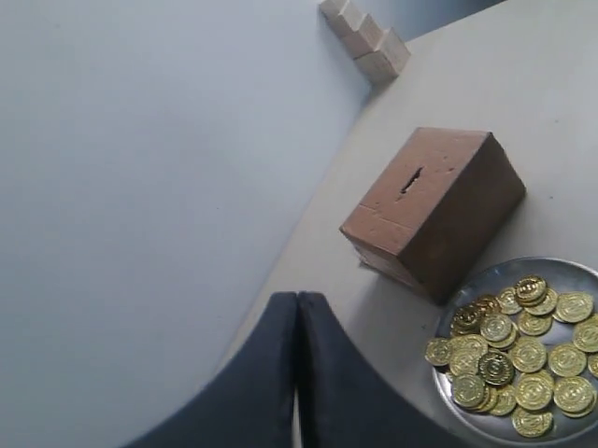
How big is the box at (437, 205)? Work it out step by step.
True span ≈ 21.7 cm
Edge pixels: (386, 273), (491, 134)
Apparent span = sqrt((491 - 386)^2 + (273 - 134)^2) = 174 px
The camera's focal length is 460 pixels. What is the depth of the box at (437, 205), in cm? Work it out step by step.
Distance from the camera = focal length * true span / apparent span = 460 * 21.7 / 174 = 57.4 cm
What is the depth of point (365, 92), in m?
1.059
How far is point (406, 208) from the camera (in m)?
0.560
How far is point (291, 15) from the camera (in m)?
0.924
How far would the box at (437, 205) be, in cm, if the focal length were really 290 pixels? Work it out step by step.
Distance from the camera = focal length * true span / apparent span = 290 * 21.7 / 174 = 36.2 cm
